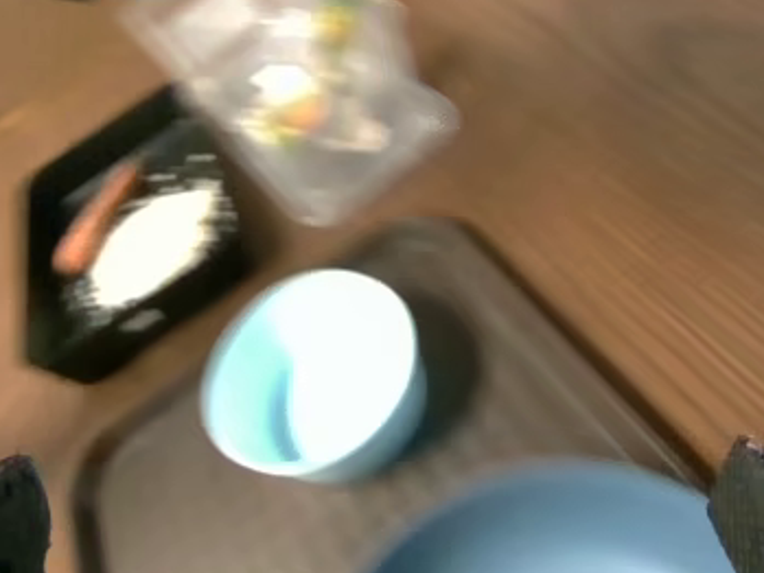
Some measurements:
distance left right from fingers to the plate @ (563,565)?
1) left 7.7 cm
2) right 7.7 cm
2
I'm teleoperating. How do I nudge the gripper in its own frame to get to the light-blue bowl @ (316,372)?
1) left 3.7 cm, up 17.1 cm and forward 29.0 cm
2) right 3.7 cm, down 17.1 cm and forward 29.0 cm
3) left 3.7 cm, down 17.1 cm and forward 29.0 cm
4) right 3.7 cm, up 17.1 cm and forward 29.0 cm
3
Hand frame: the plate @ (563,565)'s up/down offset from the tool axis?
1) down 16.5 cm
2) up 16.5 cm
1
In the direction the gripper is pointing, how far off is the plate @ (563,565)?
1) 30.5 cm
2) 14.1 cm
2
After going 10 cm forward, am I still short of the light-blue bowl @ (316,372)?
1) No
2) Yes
2
